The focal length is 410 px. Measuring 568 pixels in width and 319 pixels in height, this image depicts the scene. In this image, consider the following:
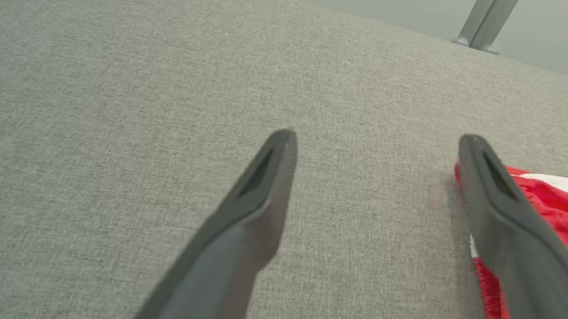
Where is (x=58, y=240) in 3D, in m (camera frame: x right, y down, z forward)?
(-0.093, 0.033, 0.191)

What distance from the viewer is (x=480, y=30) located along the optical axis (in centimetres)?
67.5

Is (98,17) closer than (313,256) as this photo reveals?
No

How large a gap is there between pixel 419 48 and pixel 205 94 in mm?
220

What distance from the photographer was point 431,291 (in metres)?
0.20

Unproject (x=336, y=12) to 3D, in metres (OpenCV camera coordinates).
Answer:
(0.051, -0.148, 0.399)

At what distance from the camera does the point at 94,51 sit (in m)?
0.28

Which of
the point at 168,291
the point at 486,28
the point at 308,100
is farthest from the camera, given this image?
the point at 486,28

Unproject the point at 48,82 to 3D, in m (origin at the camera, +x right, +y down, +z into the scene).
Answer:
(-0.132, -0.044, 0.252)

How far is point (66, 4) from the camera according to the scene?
1.017ft

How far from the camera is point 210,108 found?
0.838ft

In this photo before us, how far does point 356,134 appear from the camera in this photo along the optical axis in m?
0.26

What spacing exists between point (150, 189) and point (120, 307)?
56mm

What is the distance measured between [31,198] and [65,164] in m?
0.02

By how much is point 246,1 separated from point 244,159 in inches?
7.77

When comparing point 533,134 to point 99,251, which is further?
point 533,134

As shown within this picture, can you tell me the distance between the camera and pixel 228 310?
0.07 metres

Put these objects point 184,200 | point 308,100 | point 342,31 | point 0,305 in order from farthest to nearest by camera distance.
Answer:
point 342,31 → point 308,100 → point 184,200 → point 0,305

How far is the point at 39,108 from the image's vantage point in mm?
237

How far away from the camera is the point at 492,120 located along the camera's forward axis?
298 mm

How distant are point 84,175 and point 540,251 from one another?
0.663ft

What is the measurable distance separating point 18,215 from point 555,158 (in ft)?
1.07

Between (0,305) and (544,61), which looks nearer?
(0,305)
